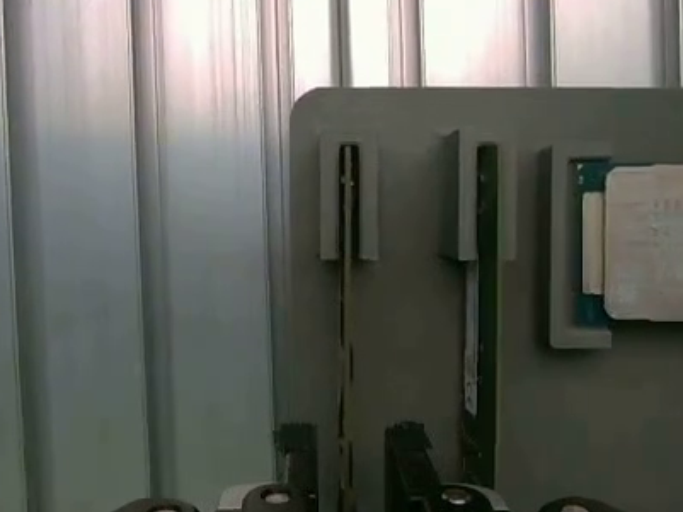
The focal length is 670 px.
Find the depth of the grey holder at (418, 330). Measure in cm.

20.0

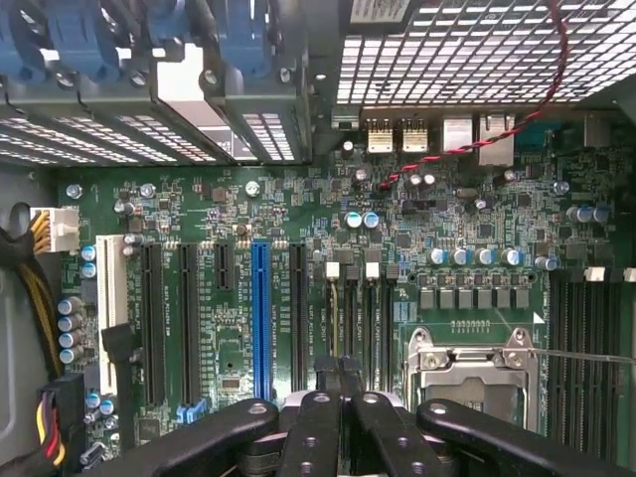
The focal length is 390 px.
Find the depth of the motherboard at (297, 218). Measure in cm.

21.8

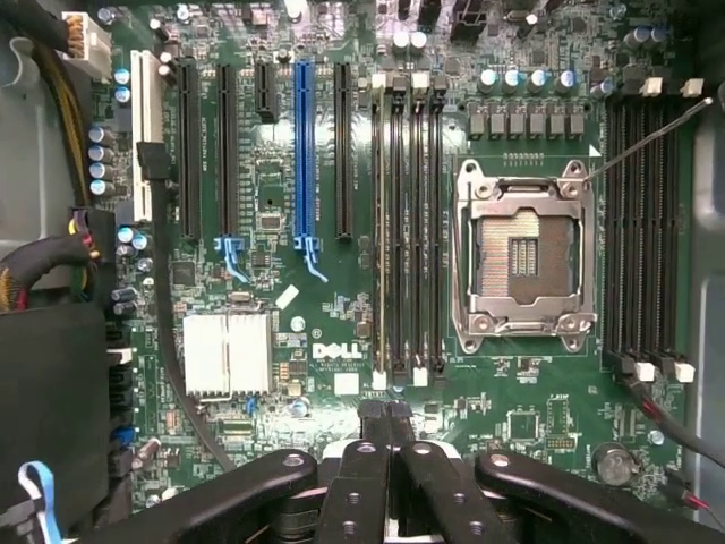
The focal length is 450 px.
Find the depth of the motherboard at (340, 328). Measure in cm.

24.1

